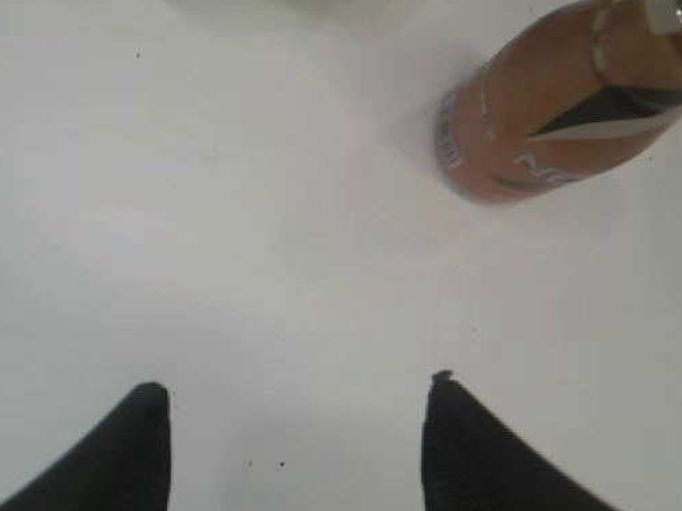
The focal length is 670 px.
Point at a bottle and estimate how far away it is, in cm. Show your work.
Location: (591, 84)
Edges: (556, 11), (631, 157)
Size in the image = sqrt((631 - 556)**2 + (157 - 11)**2) = 164 px
Physical size ~ 5.1 cm
Distance from the camera = focal length * physical size / size in the image = 670 * 5.1 / 164 = 20.8 cm
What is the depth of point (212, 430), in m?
0.269
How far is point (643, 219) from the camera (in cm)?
30.3
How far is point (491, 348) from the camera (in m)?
0.288
